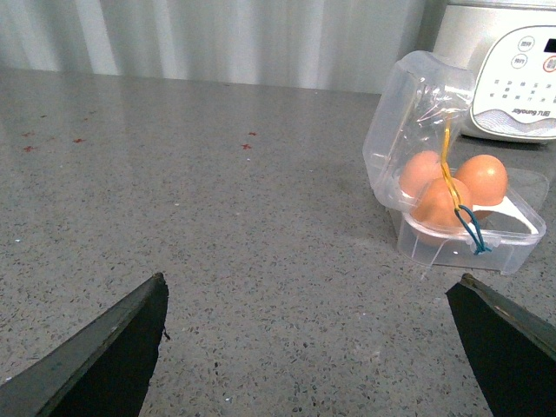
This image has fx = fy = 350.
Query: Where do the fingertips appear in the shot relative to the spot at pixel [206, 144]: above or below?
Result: below
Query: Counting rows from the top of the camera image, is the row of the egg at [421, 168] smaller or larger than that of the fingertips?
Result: smaller
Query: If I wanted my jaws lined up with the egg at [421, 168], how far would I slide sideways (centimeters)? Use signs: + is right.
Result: +8.5
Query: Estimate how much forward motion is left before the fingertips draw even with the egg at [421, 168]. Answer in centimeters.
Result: 13.2
